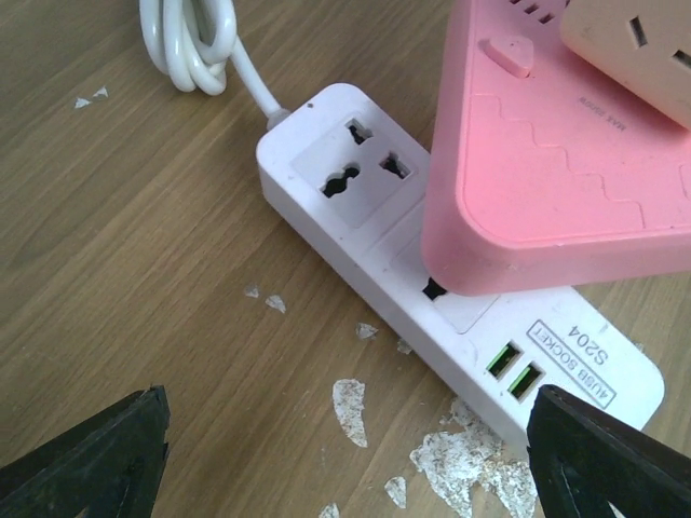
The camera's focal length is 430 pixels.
(1) What is the depth value of the pink socket block @ [551, 206]? A rough figure will do. Spell it out.
Solution: Eleven centimetres
(2) Which one is closer to the lens, the bench @ [131, 271] or the surface at [29, 473], in this image?
Solution: The surface at [29, 473]
(3) How far is it from the surface at [135, 144] over to the surface at [346, 218]? A rough figure will do. Spell it out.
Solution: Ten centimetres
(4) Depth reading at the white power strip @ [356, 206]? A rough figure will do. Spell it out.
Solution: Sixteen centimetres
(5) The tabletop @ [131, 248]: how much farther than the surface at [581, 416]? A rough figure will do. Spell it out.
Solution: Ten centimetres
(6) How do the surface at [573, 311] and the surface at [135, 144] compare, which is closer to the camera?
Solution: The surface at [573, 311]
(7) distance from camera to the flakes @ [351, 394]? A rough figure will do. Spell it out.
Solution: Seventeen centimetres
(8) I'd like the distance from the camera to the surface at [346, 218]. A rough figure will do. Spell it out.
Solution: Fifteen centimetres
